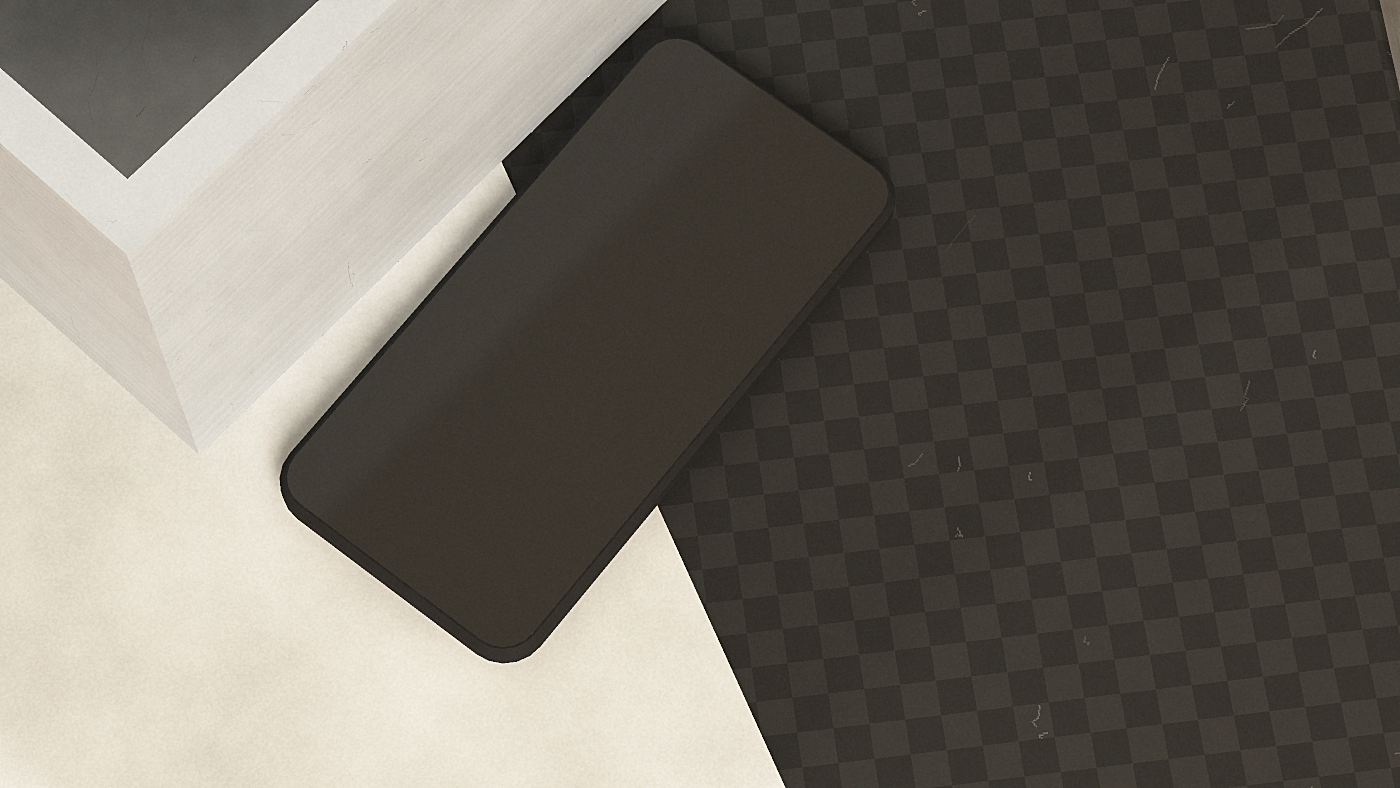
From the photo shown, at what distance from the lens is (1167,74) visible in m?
0.880

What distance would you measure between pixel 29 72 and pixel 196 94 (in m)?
0.043

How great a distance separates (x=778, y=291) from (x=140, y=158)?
0.163 metres

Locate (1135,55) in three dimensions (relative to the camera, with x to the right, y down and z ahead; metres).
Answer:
(0.111, -0.086, 0.882)

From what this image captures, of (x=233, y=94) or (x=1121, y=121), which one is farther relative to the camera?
(x=1121, y=121)

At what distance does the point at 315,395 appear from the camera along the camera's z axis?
2.773 ft

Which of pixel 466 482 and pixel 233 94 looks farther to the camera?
pixel 466 482

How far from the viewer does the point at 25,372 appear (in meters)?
0.847

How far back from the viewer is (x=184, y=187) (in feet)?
2.406

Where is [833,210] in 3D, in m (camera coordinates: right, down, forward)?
(0.033, -0.045, 0.855)

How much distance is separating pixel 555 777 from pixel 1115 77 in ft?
0.754

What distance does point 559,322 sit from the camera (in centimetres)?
84.4

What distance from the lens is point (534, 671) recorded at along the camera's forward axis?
820 millimetres

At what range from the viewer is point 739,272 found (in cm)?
84.9

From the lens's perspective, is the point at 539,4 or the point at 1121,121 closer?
the point at 539,4

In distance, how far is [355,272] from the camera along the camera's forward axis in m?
0.840

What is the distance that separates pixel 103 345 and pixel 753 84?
0.174 metres
